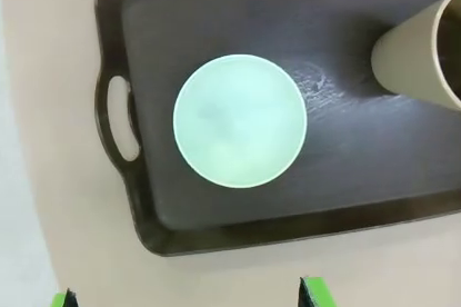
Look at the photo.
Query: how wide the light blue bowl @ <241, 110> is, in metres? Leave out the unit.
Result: 0.114
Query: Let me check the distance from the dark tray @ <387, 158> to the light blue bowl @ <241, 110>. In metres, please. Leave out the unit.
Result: 0.159
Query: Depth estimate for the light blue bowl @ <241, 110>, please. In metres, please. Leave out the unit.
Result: 0.376
